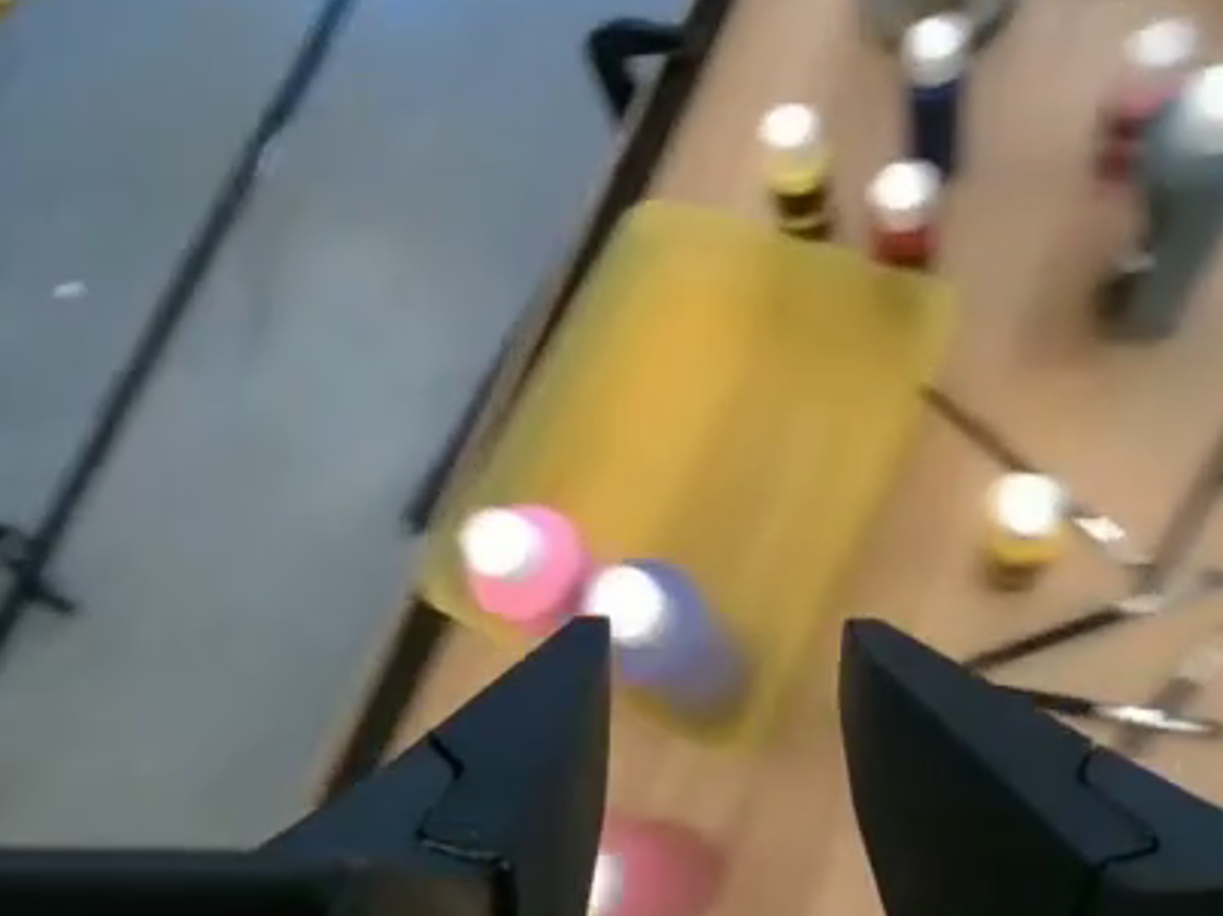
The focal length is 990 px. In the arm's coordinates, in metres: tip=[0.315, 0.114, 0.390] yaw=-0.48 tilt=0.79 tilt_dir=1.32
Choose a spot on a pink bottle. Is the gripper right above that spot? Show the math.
Pink bottle: at (660, 868)
Going straight down, the gripper lands at: (847, 858)
Offset right in the picture ≈ -0.068 m
Offset up in the picture ≈ -0.008 m
Picture right, in the arm's axes = (cos(yaw), sin(yaw)) = (cos(-0.48), sin(-0.48)) = (0.887, -0.462)
Picture up, in the arm's axes = (-sin(yaw), cos(yaw)) = (0.462, 0.887)
Move = offset right * picture right + offset up * picture up = -0.068 * (0.887, -0.462) + (-0.008) * (0.462, 0.887) = (-0.064, 0.024) m
New position = tip + move = (0.315, 0.114) + (-0.064, 0.024) = (0.251, 0.138) m
Distance to move = sqrt((-0.064)^2 + 0.024^2) = 0.068 m
Lined up (within 0.02 m)? 0.068 >= 0.02, so no
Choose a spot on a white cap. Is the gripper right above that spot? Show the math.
White cap: at (632, 583)
Going straight down, the gripper lands at: (847, 858)
Offset right in the picture ≈ -0.065 m
Offset up in the picture ≈ 0.089 m
Picture right, in the arm's axes = (cos(yaw), sin(yaw)) = (cos(-0.48), sin(-0.48)) = (0.887, -0.462)
Picture up, in the arm's axes = (-sin(yaw), cos(yaw)) = (0.462, 0.887)
Move = offset right * picture right + offset up * picture up = -0.065 * (0.887, -0.462) + 0.089 * (0.462, 0.887) = (-0.017, 0.109) m
New position = tip + move = (0.315, 0.114) + (-0.017, 0.109) = (0.298, 0.223) m
Distance to move = sqrt((-0.017)^2 + 0.109^2) = 0.110 m
Lined up (within 0.02 m)? 0.110 >= 0.02, so no
